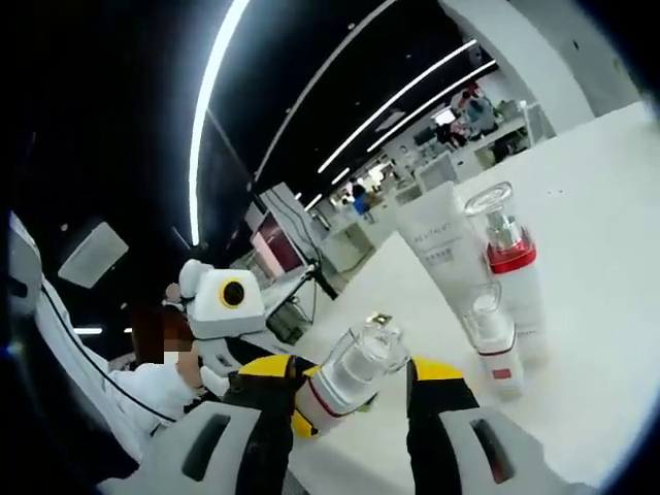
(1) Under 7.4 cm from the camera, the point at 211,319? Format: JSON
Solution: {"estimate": false}
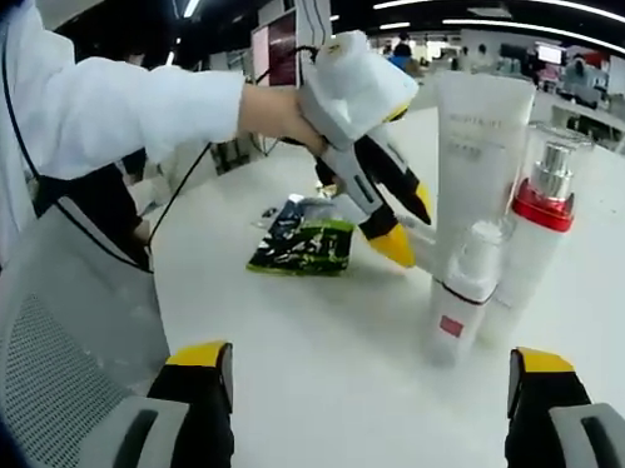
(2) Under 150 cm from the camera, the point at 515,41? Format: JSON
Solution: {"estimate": false}
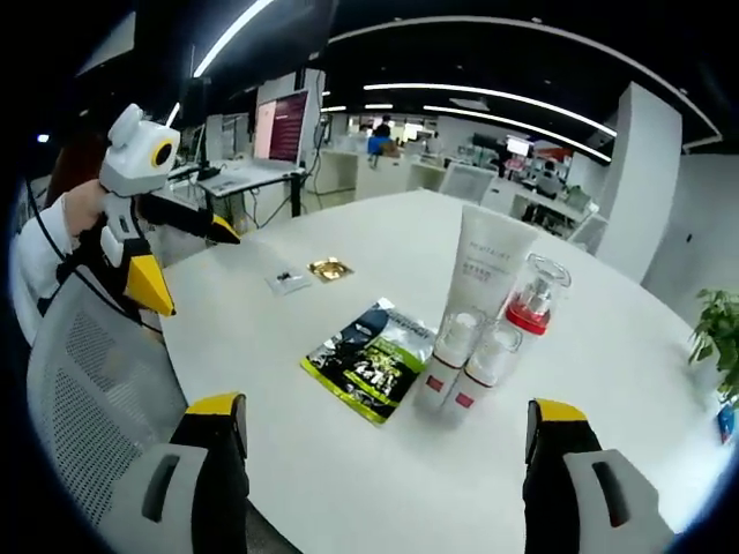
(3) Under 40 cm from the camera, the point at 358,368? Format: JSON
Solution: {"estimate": true}
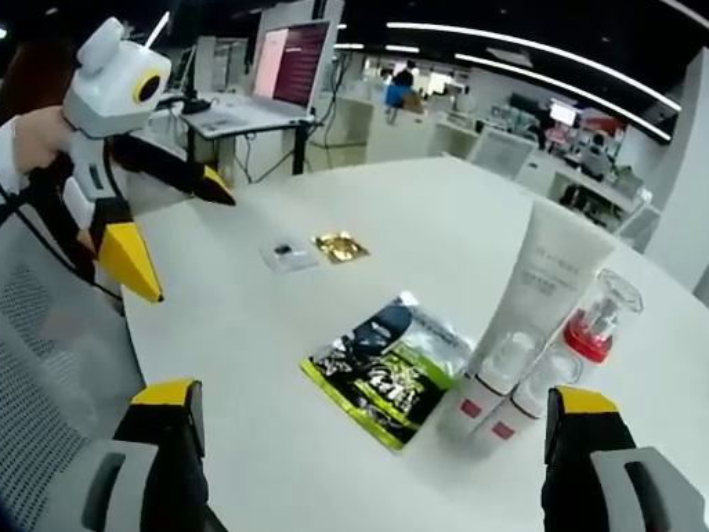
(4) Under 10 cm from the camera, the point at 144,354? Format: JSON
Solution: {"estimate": false}
